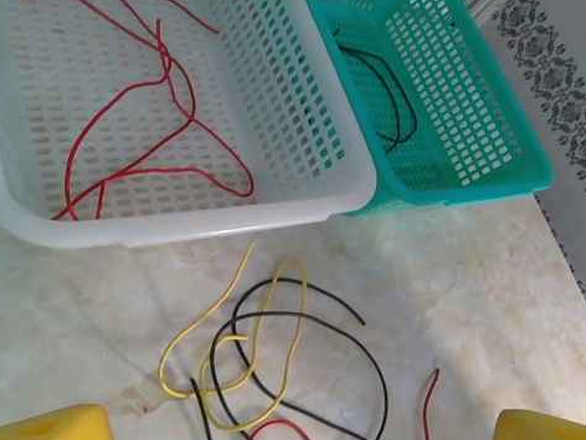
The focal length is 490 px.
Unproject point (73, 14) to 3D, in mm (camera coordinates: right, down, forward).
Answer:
(-188, -176, 430)

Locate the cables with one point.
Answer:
(281, 420)

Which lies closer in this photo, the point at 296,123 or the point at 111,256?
the point at 111,256

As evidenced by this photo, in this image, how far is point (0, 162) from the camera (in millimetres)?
248

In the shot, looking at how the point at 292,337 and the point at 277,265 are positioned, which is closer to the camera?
the point at 292,337

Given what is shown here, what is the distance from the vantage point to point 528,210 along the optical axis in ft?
2.212

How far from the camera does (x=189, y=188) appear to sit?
1.341 feet

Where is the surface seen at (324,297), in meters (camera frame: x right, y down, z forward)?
(0.028, 0.070, 0.435)

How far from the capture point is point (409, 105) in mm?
628

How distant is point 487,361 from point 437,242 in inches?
5.40

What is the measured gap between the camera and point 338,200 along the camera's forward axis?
1.138 ft

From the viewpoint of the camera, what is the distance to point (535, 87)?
761mm

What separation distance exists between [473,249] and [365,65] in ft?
0.862

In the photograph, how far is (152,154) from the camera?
1.329ft

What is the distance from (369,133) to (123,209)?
0.201 meters

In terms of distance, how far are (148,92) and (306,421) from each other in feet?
1.004

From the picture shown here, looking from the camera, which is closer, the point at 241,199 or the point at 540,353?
the point at 241,199

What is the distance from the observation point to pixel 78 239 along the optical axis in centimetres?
24.7
